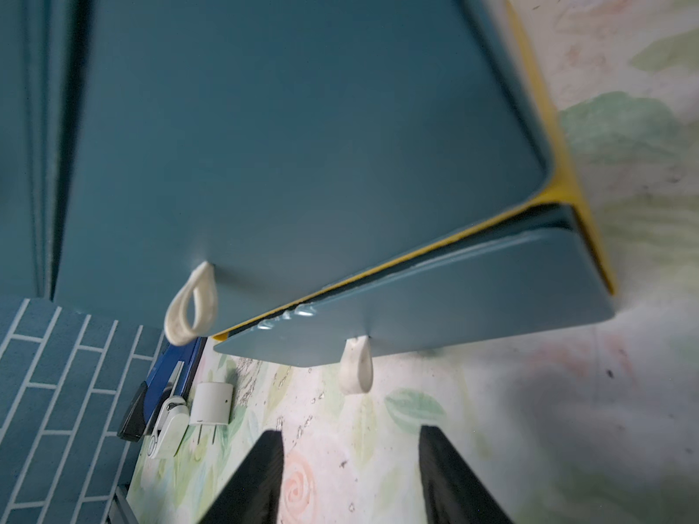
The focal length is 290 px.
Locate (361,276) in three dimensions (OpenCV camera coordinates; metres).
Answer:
(0.004, 0.004, 0.092)

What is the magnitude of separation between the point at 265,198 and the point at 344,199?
16 mm

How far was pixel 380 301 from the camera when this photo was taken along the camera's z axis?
0.101 meters

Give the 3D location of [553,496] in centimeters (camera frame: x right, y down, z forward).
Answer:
(7.1, 7.6, 10.3)

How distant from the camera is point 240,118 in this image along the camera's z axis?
0.047 m

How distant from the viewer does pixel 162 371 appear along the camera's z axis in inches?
14.81

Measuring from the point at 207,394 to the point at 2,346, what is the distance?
44.3 centimetres

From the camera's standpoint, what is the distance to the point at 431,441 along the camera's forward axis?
0.276 ft

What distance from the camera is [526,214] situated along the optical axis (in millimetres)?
66

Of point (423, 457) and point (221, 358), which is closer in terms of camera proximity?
point (423, 457)

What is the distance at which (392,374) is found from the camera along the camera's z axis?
0.544 ft

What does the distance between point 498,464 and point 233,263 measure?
12.3cm

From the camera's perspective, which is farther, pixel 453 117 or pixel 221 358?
pixel 221 358

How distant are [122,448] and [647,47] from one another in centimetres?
78.3

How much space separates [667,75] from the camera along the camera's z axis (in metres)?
0.123

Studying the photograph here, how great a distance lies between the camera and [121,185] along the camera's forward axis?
60 mm

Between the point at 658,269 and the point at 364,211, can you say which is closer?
the point at 364,211

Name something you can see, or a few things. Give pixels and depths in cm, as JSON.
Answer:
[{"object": "white tab handle", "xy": [191, 304], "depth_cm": 8.6}]
